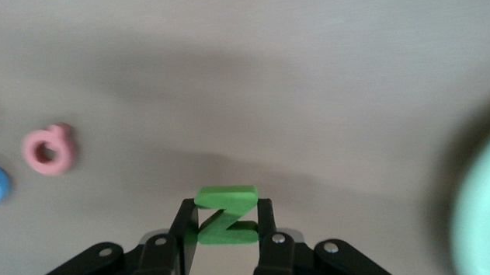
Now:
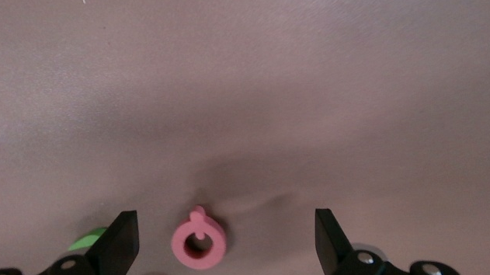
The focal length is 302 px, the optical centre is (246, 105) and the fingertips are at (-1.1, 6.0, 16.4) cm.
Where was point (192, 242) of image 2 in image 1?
[42, 147]
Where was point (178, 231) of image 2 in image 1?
[34, 133]
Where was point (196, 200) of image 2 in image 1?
[66, 119]
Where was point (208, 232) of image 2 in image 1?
[60, 148]
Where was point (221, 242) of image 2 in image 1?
[68, 161]
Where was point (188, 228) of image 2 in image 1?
[45, 135]
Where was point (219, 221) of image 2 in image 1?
[75, 145]
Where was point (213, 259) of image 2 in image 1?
[54, 170]
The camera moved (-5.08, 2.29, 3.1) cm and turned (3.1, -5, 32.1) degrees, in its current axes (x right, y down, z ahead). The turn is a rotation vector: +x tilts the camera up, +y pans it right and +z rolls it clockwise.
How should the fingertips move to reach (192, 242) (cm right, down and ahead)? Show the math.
Match in image 1: (42, 147)
Lens distortion: small
With the camera's turn undone = (42, 147) rotated by (-3.1, 5, -32.1) degrees = (129, 253)
Shift in x = 129 - 192 = -63 px
Pixels from centre = 129 - 246 = -117 px
Depth = (focal length · move right - pixels from centre · move ahead) / shift = (302 · (-5.08) - (-117) · 3.1) / (-63) = (-1534.16 - (-362.7)) / (-63) = -1171.46 / (-63) = 18.6 cm
Right of the camera = (x - centre x) · depth / focal length = (192 - 246) · 18.6 / 302 = -3.3 cm
Down from the camera = (y - centre y) · depth / focal length = (242 - 105) · 18.6 / 302 = 8.4 cm
From the fingertips = (right, down, depth) - fingertips = (-3.3, 8.4, 18.6) - (-1.1, 6.0, 16.4) = (-2.2, 2.4, 2.2) cm
Between the fingers? no
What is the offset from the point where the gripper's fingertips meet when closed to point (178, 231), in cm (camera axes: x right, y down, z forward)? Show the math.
Match in image 1: (34, 133)
Lens distortion: small
With the camera's turn undone = (34, 133) rotated by (-3.1, 5, -32.1) degrees = (116, 245)
Shift in x = 116 - 178 = -62 px
Pixels from centre = 116 - 246 = -130 px
Depth = (focal length · move right - pixels from centre · move ahead) / shift = (302 · (-5.08) - (-130) · 3.1) / (-62) = (-1534.16 - (-403)) / (-62) = -1131.16 / (-62) = 18.2 cm
Right of the camera = (x - centre x) · depth / focal length = (178 - 246) · 18.2 / 302 = -4.1 cm
Down from the camera = (y - centre y) · depth / focal length = (231 - 105) · 18.2 / 302 = 7.6 cm
From the fingertips = (right, down, depth) - fingertips = (-4.1, 7.6, 18.2) - (-1.1, 6.0, 16.4) = (-3.0, 1.6, 1.8) cm
Between the fingers? no
